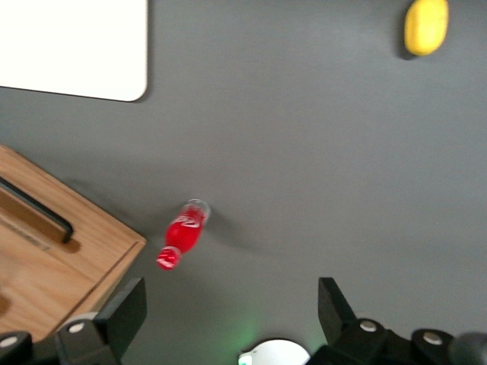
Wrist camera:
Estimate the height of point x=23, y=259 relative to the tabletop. 19.8 cm
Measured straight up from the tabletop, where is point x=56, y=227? 12.1 cm
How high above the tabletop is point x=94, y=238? 8.8 cm
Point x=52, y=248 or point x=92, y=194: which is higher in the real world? point x=52, y=248
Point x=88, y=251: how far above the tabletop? 12.1 cm
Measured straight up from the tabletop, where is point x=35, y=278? 21.5 cm
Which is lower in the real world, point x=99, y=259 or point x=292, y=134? point x=292, y=134
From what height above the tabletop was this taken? 53.2 cm
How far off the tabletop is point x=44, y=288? 22.0 cm
